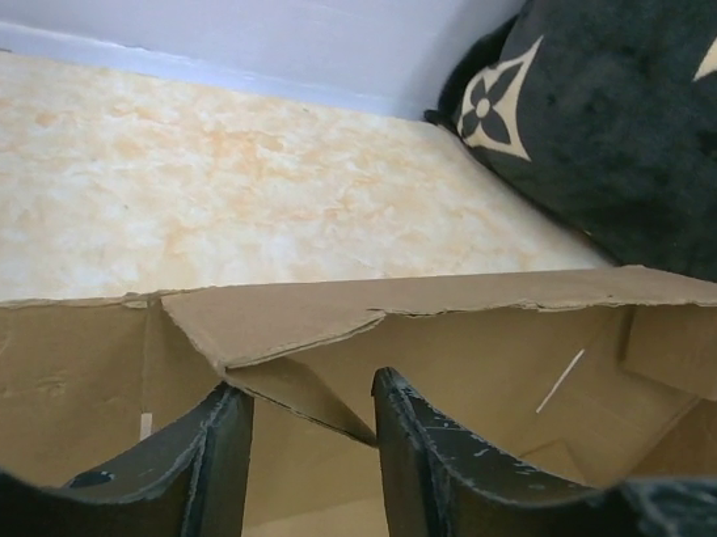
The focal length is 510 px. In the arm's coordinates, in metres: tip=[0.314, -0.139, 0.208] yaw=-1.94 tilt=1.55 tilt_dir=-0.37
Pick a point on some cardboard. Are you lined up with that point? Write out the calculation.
Cardboard: at (591, 373)
Where the gripper would land if lowered vertically: (320, 381)
Gap right in the picture ≈ 0.194 m
Gap up in the picture ≈ 0.089 m
Picture right, in the arm's axes = (cos(yaw), sin(yaw)) = (cos(-1.94), sin(-1.94)) = (-0.361, -0.933)
Picture up, in the arm's axes = (-sin(yaw), cos(yaw)) = (0.933, -0.361)
Move = gap right · picture right + gap up · picture up = 0.194 · (-0.361, -0.933) + 0.089 · (0.933, -0.361) = (0.013, -0.213) m
New position = tip + move = (0.314, -0.139) + (0.013, -0.213) = (0.327, -0.352) m
Length of the move = √(0.013² + (-0.213)²) = 0.213 m
Lined up (within 0.02 m)? 0.213 ≥ 0.02, so no
